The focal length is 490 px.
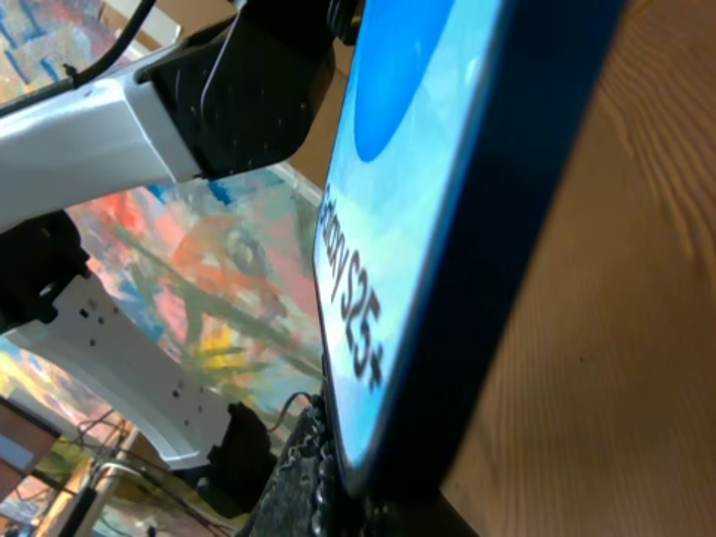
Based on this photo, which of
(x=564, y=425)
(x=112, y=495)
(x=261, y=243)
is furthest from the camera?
(x=112, y=495)

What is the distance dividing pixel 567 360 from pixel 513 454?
3.40 inches

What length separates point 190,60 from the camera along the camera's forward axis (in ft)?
0.63

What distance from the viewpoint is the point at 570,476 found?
13.24 inches

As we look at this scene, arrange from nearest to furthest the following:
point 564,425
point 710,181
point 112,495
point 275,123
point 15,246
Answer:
point 275,123
point 15,246
point 564,425
point 710,181
point 112,495

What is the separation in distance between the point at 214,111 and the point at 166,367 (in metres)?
0.28

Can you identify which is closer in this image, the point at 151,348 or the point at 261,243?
the point at 151,348

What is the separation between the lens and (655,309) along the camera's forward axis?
363 mm

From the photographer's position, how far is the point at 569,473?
33.9 centimetres

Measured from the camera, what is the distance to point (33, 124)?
0.22 metres

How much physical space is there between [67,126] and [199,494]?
0.35m

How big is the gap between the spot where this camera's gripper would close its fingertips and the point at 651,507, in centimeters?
28.0

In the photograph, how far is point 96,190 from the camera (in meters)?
0.24

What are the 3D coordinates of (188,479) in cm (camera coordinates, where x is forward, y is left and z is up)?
(42.9, 15.3, -19.1)

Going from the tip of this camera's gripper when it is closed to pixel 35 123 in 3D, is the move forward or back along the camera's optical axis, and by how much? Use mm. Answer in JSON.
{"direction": "forward", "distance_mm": 128}

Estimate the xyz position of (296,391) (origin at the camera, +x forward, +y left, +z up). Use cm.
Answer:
(139.7, 18.1, -35.6)

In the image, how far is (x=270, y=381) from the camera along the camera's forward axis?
4.551 ft

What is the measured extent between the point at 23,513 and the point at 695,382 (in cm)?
285.9

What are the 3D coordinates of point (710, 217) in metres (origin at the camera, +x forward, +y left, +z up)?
(0.375, -0.265, 0.039)

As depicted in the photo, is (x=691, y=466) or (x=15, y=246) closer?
(x=691, y=466)

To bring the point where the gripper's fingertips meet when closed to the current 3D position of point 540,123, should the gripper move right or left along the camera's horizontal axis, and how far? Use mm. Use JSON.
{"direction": "right", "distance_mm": 21}

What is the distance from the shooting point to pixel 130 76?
204mm

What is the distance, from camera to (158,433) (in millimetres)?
403

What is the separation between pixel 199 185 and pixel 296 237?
0.748ft

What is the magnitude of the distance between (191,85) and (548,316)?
365mm

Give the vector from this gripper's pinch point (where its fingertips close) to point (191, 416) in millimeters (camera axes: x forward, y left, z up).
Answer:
(319, 140, -95)
